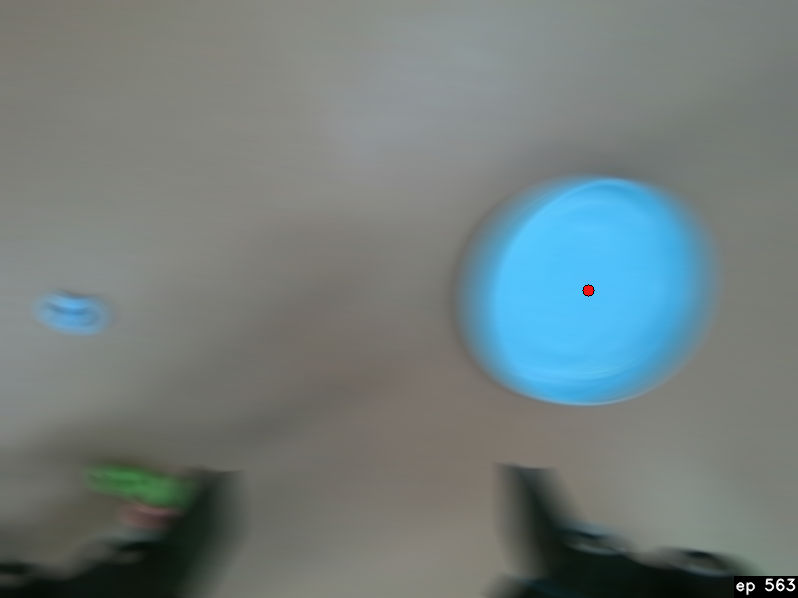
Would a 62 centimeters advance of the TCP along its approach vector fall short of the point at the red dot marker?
no
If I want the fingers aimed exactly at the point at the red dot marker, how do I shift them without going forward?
right: 17.9 centimeters, then up: 3.9 centimeters
